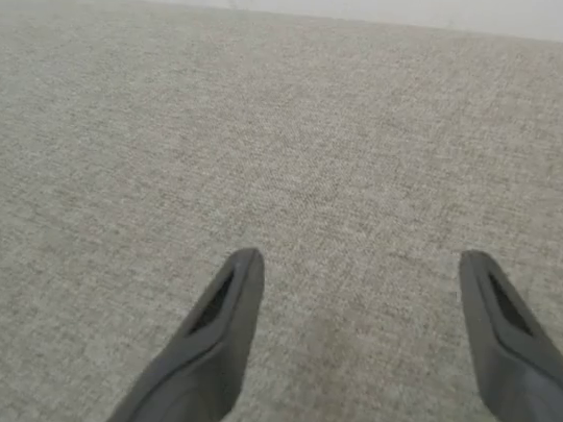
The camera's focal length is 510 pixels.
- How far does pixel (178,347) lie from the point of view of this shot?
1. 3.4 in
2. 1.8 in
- 1.
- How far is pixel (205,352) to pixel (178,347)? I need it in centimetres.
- 0.5 cm.
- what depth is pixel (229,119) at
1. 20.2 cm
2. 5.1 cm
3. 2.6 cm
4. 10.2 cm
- 1.
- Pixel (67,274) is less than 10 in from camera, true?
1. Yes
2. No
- 1.
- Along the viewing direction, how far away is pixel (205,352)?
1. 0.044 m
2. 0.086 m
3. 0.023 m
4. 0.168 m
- 2.
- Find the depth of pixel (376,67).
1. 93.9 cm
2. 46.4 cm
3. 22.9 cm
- 3.
